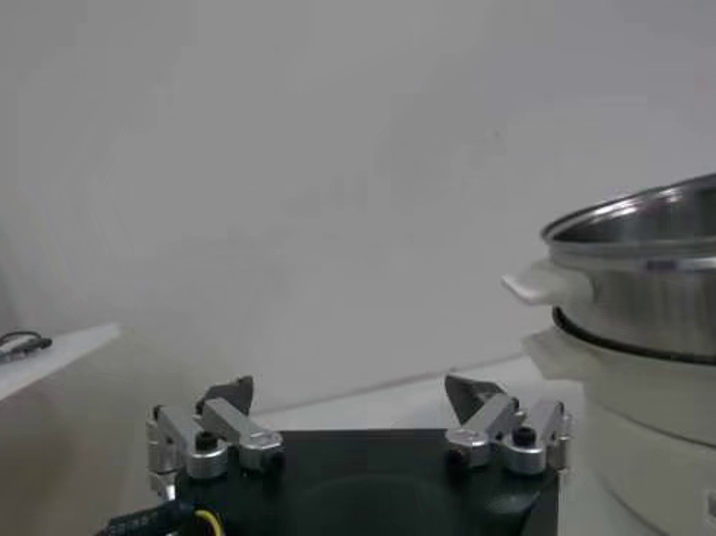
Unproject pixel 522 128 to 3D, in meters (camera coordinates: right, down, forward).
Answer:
(0.226, -0.192, 0.678)

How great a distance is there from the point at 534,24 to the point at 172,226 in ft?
1.919

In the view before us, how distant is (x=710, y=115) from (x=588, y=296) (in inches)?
19.79

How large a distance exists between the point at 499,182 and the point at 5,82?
754mm

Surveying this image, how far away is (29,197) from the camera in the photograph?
0.715 meters

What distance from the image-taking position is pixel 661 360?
0.297m

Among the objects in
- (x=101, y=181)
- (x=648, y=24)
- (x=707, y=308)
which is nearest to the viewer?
(x=707, y=308)

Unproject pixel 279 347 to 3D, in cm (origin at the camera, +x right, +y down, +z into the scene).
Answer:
(-12.3, 12.3, 73.6)

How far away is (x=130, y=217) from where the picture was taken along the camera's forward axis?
71.4 cm

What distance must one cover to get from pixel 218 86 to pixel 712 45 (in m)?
0.663

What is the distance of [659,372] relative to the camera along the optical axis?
12.00 inches

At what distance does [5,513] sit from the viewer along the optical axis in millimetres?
792

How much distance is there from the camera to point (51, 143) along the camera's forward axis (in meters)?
0.702

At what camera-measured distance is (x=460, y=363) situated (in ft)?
2.400

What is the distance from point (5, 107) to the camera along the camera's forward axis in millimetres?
696

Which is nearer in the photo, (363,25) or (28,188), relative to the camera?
(363,25)

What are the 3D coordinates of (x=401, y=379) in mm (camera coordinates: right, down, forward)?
(65, 170, 736)

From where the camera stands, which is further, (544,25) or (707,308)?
(544,25)

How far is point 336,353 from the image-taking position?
0.735m

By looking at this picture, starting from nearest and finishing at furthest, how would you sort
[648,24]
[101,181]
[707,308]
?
[707,308] < [648,24] < [101,181]

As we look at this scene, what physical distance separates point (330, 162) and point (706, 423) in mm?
529

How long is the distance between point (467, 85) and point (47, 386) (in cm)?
81.0
